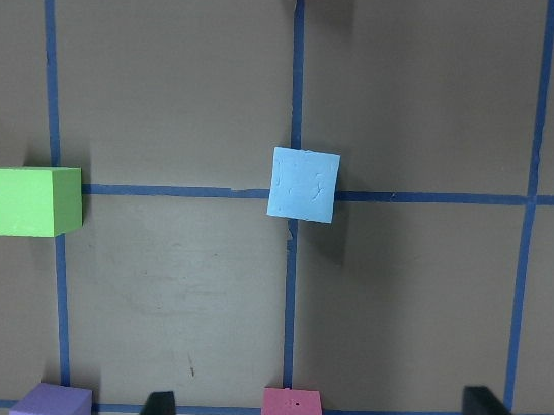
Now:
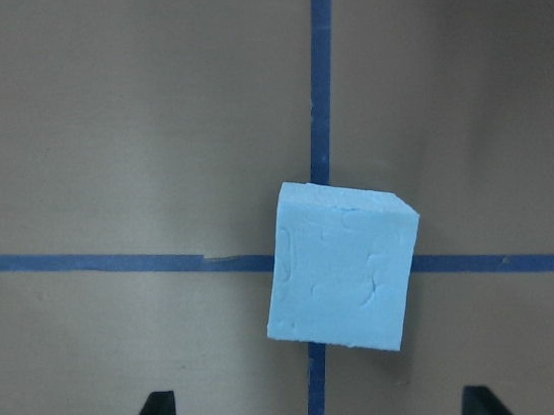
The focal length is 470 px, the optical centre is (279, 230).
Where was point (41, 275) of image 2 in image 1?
[138, 197]
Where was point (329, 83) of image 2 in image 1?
[301, 98]
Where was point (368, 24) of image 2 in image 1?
[321, 70]
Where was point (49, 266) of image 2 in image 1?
[144, 192]
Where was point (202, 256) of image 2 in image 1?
[230, 189]
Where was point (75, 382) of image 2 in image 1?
[151, 263]
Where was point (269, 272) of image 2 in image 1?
[267, 199]
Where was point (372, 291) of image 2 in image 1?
[318, 192]
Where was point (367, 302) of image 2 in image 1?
[315, 197]
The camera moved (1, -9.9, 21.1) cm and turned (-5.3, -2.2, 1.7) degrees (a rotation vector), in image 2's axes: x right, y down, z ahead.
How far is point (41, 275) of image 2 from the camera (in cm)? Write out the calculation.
Same point in image 1: (138, 197)
Lens distortion: small
Without the rotation = (138, 197) rotated by (5.3, 2.2, -1.7) degrees = (155, 157)
Shift in y = 157 - 275 = -118 px
Pixels from centre = 157 - 230 = -73 px
Depth = (focal length * move down - pixels from centre * move ahead) / shift = (470 * (-9.9) - (-73) * 21.1) / (-118) = (-4653 - (-1540.3)) / (-118) = -3112.7 / (-118) = 26.4 cm
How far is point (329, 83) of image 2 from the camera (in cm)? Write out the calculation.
Same point in image 1: (301, 98)
Lens distortion: small
Without the rotation = (301, 98) rotated by (5.3, 2.2, -1.7) degrees = (315, 48)
Shift in y = 48 - 83 = -35 px
Pixels from centre = 48 - 230 = -182 px
Depth = (focal length * move down - pixels from centre * move ahead) / shift = (470 * (-9.9) - (-182) * 21.1) / (-35) = (-4653 - (-3840.2)) / (-35) = -812.8 / (-35) = 23.2 cm
